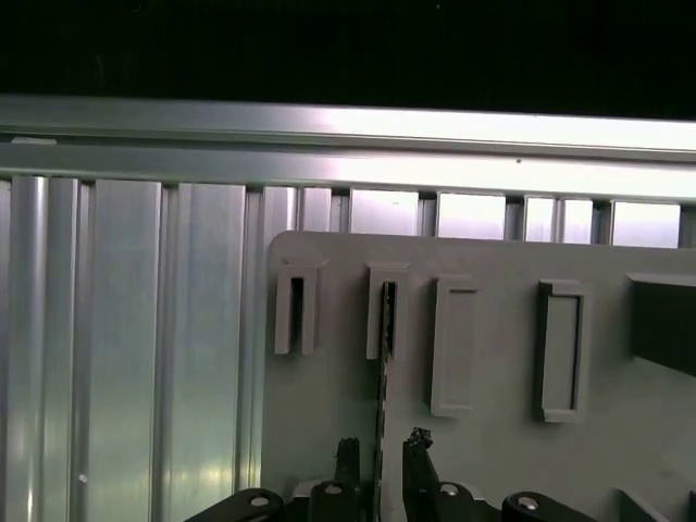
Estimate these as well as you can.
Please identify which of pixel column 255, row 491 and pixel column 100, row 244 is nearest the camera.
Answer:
Pixel column 255, row 491
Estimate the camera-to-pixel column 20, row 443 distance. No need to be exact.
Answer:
8 in
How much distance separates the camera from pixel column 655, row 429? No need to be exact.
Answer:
8 in
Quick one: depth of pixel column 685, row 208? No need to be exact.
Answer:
8 in
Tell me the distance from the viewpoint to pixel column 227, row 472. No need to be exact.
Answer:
8 in
